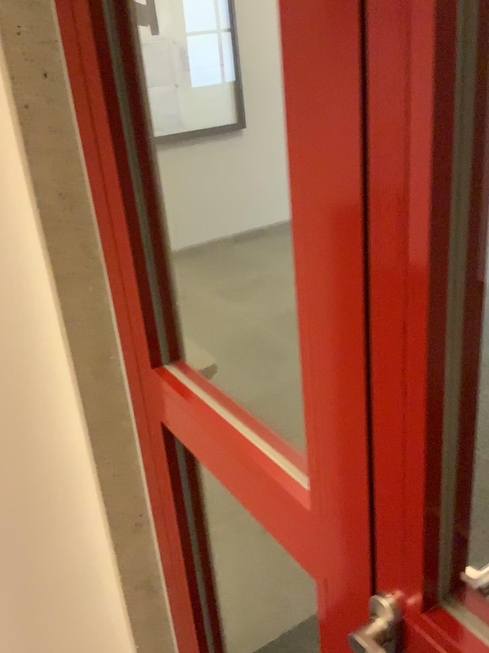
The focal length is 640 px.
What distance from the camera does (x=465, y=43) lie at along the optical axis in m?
0.38

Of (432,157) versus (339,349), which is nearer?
(432,157)

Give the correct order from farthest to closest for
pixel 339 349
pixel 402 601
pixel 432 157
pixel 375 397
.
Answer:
pixel 402 601
pixel 339 349
pixel 375 397
pixel 432 157

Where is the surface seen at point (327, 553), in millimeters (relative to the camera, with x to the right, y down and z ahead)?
(85, 231, 658)

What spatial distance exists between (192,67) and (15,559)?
1.02 meters

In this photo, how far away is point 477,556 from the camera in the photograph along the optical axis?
7.07 feet

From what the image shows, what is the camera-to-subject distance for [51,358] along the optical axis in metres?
1.21

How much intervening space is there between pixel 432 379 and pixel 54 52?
73 cm

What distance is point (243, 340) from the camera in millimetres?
1437

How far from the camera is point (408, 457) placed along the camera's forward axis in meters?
0.49

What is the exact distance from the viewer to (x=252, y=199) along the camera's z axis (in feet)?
4.34

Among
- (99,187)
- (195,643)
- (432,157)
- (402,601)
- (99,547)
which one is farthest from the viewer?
(99,547)

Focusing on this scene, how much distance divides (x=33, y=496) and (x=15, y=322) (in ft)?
1.20

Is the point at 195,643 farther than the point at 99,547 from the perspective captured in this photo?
No

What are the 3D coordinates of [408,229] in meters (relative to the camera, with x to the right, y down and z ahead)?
(0.11, -0.07, 0.43)

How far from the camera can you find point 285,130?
49 cm

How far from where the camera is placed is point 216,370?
4.70 feet

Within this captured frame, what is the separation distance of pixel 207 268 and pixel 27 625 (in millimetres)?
841

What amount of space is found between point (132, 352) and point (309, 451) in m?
0.49

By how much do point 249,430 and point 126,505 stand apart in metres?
0.54

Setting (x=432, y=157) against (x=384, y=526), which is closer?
(x=432, y=157)

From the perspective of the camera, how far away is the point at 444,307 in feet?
1.48

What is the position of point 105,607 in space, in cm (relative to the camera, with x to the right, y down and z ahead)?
(-31, 63, 146)
